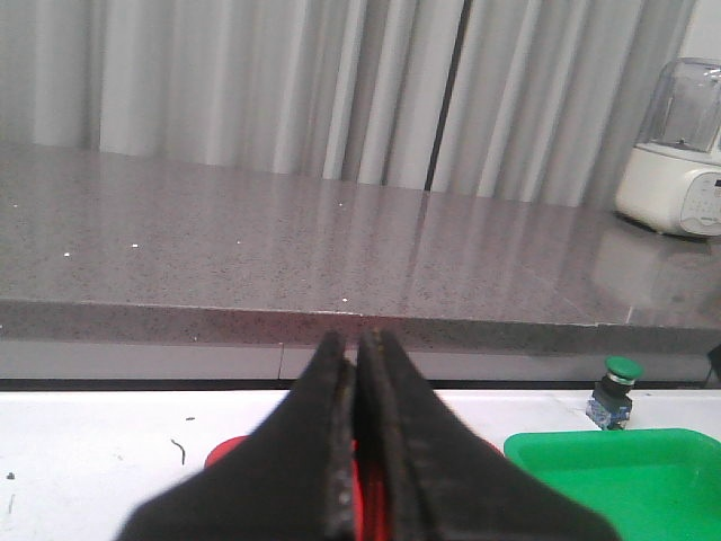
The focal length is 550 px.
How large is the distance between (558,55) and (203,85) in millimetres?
798

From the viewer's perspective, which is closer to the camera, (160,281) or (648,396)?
(160,281)

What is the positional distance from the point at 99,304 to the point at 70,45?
73.1 centimetres

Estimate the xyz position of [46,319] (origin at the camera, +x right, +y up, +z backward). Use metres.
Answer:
(-0.288, -0.068, -0.510)

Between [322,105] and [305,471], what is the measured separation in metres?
1.181

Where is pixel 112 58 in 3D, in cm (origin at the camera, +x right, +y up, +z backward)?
(-46.4, 34.8, -103.6)

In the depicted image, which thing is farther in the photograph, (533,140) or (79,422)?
(533,140)

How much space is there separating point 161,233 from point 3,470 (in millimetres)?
343

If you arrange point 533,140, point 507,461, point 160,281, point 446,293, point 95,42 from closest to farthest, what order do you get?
point 507,461, point 160,281, point 446,293, point 95,42, point 533,140

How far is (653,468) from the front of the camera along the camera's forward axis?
1.872 feet

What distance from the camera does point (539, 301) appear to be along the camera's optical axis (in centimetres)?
71.7

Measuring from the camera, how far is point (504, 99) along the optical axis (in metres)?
1.273

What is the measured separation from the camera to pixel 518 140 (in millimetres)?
1341

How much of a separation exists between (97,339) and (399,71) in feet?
2.894

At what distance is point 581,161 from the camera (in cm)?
139.0

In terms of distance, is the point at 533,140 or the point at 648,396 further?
the point at 533,140

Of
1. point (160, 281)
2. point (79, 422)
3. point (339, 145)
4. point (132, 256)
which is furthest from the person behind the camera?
point (339, 145)

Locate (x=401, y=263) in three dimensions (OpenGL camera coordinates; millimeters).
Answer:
(56, -25, -771)

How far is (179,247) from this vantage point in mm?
682

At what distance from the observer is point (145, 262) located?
624 millimetres

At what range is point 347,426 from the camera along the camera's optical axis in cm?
9.0

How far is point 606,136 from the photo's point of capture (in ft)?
4.586

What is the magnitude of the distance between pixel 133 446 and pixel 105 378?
9.9 cm
